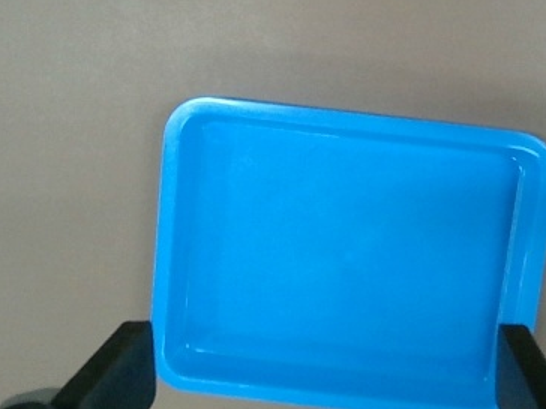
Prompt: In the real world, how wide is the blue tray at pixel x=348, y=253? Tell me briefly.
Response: The blue tray at pixel x=348, y=253 is approximately 0.335 m in width.

